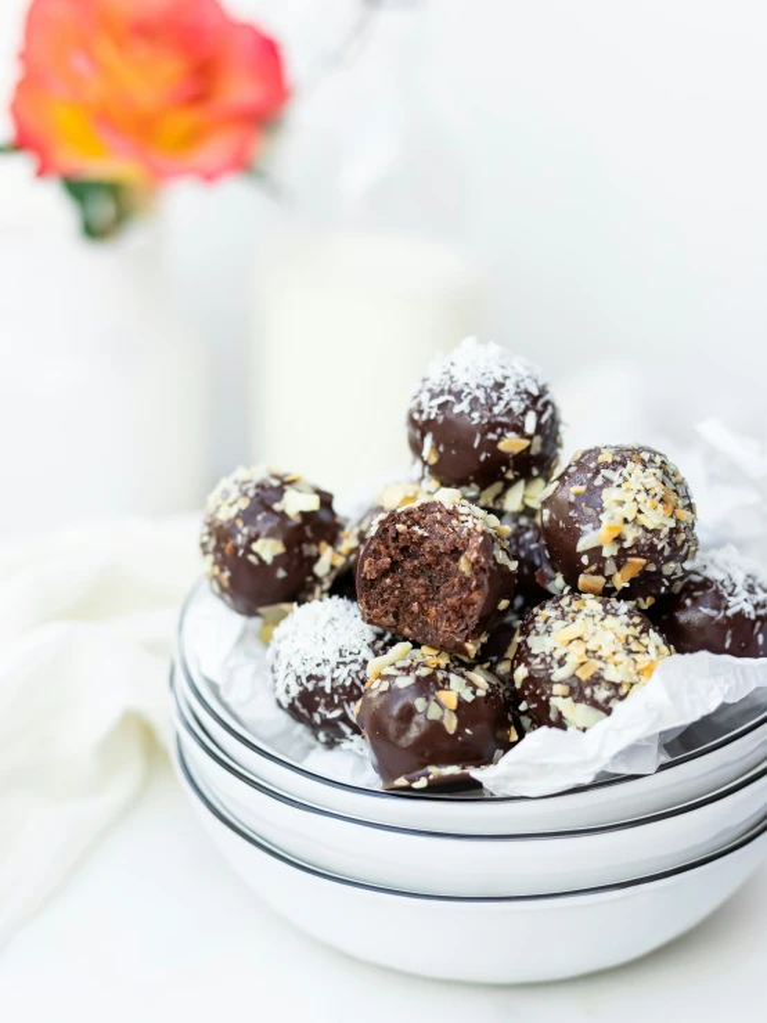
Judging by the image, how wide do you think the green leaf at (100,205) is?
2.4 cm
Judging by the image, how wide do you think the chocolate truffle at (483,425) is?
3.1 cm
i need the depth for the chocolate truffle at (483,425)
35.2 cm
